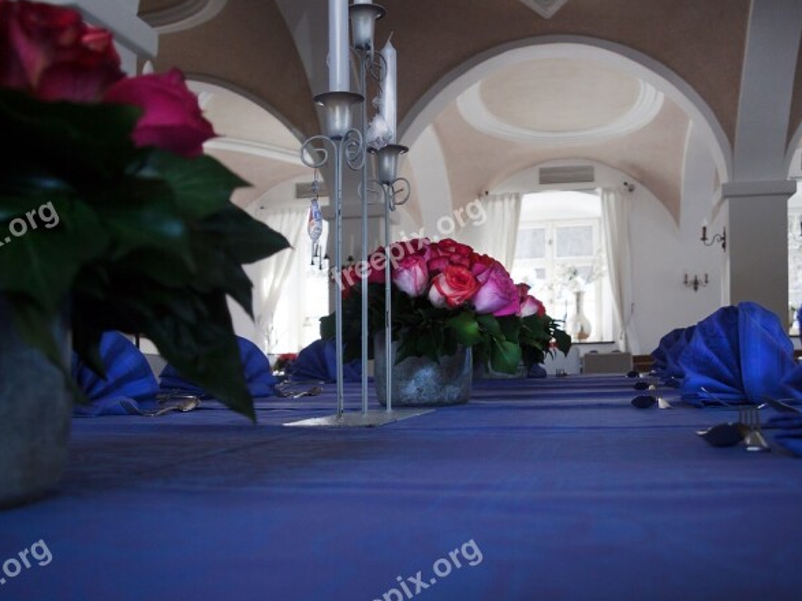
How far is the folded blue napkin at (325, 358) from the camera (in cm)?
310.4
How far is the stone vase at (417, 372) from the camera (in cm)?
171.2
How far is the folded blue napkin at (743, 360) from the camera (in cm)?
150.0
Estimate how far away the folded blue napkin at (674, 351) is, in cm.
302.8
